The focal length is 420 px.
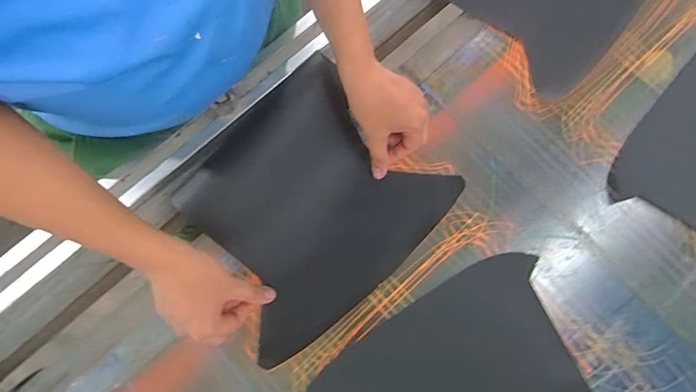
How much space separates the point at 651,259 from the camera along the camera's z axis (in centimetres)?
48.1

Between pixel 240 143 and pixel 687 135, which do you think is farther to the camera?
pixel 687 135

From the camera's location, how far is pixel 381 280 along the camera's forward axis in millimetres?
489

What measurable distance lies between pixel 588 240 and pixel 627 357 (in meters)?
0.130

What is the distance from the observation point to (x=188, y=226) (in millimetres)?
478

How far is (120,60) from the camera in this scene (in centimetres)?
28.7

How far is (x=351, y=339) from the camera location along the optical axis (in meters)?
0.481

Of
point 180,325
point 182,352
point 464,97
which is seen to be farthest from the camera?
point 464,97

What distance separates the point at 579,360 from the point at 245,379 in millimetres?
369

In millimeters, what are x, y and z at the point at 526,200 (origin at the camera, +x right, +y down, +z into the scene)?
(214, 6, 505)

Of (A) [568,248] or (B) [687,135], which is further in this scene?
(B) [687,135]

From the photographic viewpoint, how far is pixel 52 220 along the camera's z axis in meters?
0.356

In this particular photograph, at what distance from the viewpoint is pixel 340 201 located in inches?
20.17

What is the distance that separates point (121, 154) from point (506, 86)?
0.481m

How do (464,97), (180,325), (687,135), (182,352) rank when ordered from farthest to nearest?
(687,135) → (464,97) → (182,352) → (180,325)

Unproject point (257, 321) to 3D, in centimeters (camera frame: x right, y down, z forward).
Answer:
(-10.4, 14.5, 48.3)

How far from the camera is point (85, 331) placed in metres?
0.495

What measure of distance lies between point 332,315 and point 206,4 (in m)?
0.341

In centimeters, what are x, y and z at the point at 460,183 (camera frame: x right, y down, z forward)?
(13.7, -1.5, 51.0)

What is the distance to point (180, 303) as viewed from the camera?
0.413 m

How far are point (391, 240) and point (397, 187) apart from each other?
6.5cm

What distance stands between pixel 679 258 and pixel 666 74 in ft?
0.788

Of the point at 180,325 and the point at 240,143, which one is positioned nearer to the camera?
the point at 180,325
